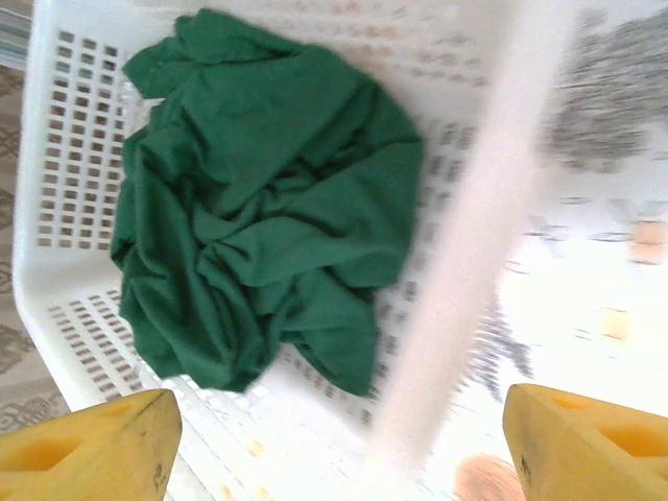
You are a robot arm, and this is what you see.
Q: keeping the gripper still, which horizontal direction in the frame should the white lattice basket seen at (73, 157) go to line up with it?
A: right
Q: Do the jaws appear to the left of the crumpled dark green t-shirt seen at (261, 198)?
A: No.
